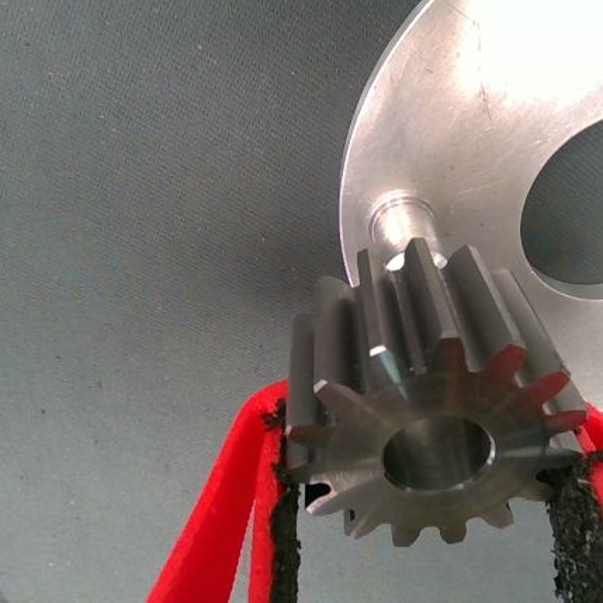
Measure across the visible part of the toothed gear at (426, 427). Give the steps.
True size ≈ 4.6 cm
Opposite edges: (321, 280), (497, 525)
Apparent size = √((497 - 321)² + (525 - 280)²) = 302 px
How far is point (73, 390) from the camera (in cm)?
15.7
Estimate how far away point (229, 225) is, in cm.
13.3
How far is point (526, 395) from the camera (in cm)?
7.0
